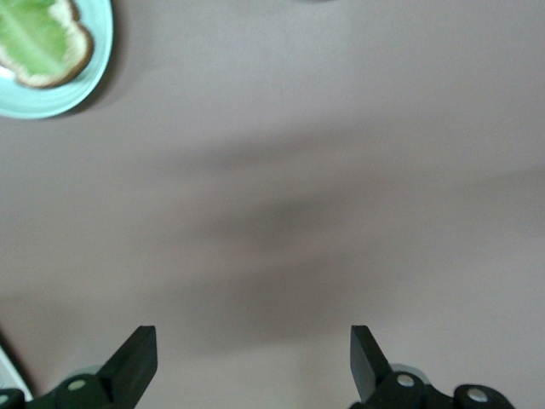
**Question:** How far would I have to move to get from the spot at pixel (80, 368) to the spot at pixel (168, 177) in a straight line in cm?
**Answer:** About 34.5 cm

**Question:** Which of these two is further from the camera: the spot at pixel (360, 221), the spot at pixel (80, 368)?
**Answer:** The spot at pixel (80, 368)

**Question:** what depth is the spot at pixel (168, 177) at
Give it in cm.
**Answer:** About 39.5 cm

**Question:** Are the camera and the spot at pixel (353, 291) separated by more than 23 cm? (yes/no)
**Answer:** Yes

**Question:** Please tell me the depth of the spot at pixel (393, 290) as seen from the camera. Give it in cm.
**Answer:** About 45.4 cm

**Question:** What's the depth of the spot at pixel (227, 249) in this frame in cm?
**Answer:** About 42.9 cm

